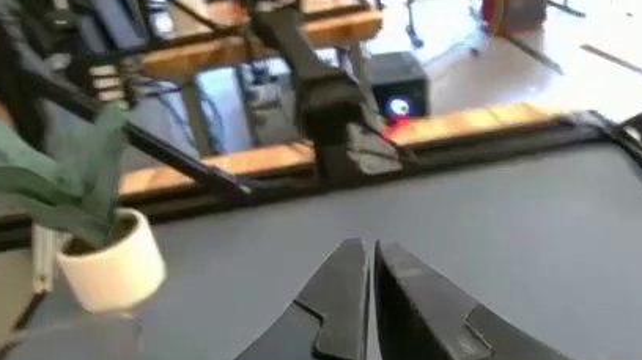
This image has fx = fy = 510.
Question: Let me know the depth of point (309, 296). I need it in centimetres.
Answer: 7.8

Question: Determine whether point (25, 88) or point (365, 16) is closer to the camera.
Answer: point (25, 88)

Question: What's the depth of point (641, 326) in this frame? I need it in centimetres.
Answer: 41.7

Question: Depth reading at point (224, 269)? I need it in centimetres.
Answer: 60.2

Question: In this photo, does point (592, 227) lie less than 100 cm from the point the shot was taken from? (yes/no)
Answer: yes

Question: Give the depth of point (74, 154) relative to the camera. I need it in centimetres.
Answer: 51.5

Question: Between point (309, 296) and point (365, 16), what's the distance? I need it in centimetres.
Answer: 178.3

